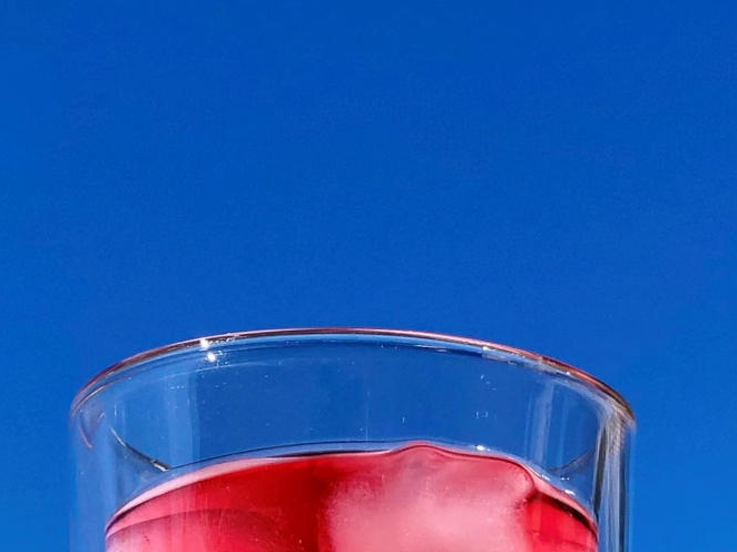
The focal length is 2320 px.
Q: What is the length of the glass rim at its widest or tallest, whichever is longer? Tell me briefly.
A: The span of the glass rim along its longest direction is 7.0 centimeters.
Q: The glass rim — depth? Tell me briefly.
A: Along the camera's viewing axis, the glass rim is 30.4 centimeters out.
